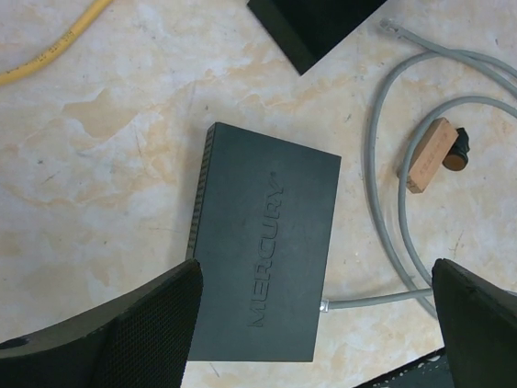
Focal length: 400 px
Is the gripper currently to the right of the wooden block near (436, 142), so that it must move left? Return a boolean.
False
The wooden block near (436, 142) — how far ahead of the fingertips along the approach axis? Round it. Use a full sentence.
The along-axis distance from the fingertips to the wooden block near (436, 142) works out to 21 centimeters.
